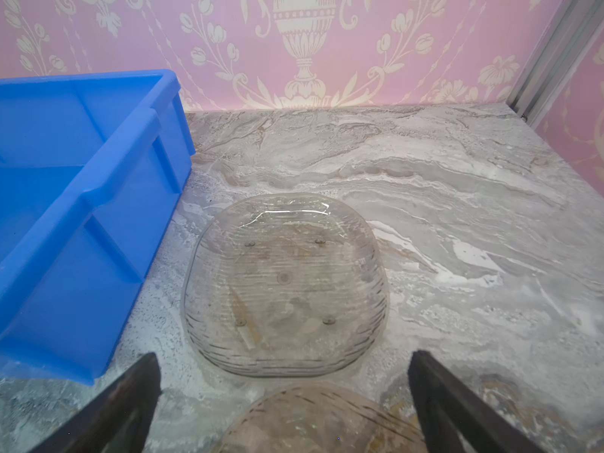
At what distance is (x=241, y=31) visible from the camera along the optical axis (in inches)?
13.51

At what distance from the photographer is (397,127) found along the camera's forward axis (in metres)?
0.34

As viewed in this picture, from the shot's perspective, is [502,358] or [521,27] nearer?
[502,358]

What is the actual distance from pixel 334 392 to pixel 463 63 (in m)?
0.43

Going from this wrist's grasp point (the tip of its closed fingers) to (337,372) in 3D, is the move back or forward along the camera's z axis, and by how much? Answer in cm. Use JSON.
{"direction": "forward", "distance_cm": 6.9}

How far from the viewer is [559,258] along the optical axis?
21.7 cm

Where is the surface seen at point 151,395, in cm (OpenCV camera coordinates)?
(-6.2, 6.5, 10.1)

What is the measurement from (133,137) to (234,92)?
0.29 meters

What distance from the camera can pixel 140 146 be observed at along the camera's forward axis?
0.16 metres

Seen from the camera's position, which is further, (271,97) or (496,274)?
(271,97)

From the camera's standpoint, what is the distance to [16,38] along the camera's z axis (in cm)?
34.8

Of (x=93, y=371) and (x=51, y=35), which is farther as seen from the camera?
(x=51, y=35)

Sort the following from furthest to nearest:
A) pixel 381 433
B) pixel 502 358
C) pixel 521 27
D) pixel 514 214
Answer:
pixel 521 27, pixel 514 214, pixel 502 358, pixel 381 433

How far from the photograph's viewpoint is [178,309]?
0.617 feet

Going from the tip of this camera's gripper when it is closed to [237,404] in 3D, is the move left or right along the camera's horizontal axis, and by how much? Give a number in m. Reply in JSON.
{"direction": "left", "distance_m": 0.031}

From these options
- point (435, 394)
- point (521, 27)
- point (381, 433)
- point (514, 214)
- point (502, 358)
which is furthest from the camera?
point (521, 27)

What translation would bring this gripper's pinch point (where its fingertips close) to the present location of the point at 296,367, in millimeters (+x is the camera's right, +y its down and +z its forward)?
(4, 36, 71)

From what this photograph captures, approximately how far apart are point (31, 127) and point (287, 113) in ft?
1.01

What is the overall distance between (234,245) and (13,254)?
5.52 inches

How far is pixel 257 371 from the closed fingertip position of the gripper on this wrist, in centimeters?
8.1

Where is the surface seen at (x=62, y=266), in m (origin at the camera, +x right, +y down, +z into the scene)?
(-0.124, 0.019, 0.122)

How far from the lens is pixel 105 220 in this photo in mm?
149

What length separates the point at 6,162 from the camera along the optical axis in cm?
28.9

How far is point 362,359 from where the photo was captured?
0.17m

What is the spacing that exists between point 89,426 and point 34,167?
0.38 meters

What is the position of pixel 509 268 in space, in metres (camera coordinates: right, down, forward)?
(0.160, 0.030, 0.211)

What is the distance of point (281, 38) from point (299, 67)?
0.146ft
